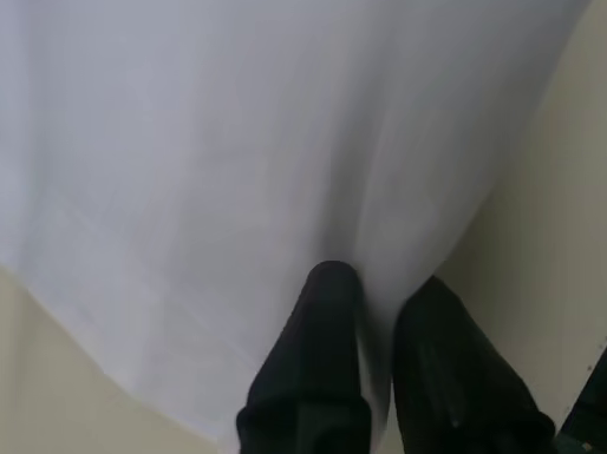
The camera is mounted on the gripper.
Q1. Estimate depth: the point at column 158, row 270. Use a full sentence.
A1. From the viewpoint of this photo, the point at column 158, row 270 is 11.3 cm away.

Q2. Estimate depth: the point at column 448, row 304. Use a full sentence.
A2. From the viewpoint of this photo, the point at column 448, row 304 is 6.9 cm away.

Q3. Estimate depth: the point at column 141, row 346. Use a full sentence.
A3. From the viewpoint of this photo, the point at column 141, row 346 is 12.1 cm away.

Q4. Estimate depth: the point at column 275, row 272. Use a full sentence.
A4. From the viewpoint of this photo, the point at column 275, row 272 is 9.8 cm away.

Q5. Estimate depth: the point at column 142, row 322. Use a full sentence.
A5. From the viewpoint of this photo, the point at column 142, row 322 is 11.9 cm away.

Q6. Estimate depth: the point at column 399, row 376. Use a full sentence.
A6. From the viewpoint of this photo, the point at column 399, row 376 is 7.0 cm away.

